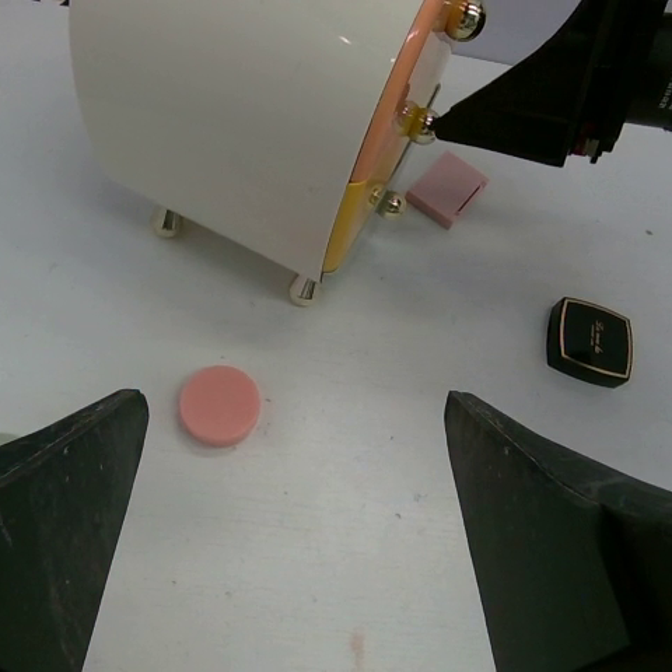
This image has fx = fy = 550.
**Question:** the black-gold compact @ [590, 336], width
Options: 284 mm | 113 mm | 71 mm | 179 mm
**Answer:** 71 mm

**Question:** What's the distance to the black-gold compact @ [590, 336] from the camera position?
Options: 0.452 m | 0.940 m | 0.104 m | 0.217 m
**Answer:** 0.452 m

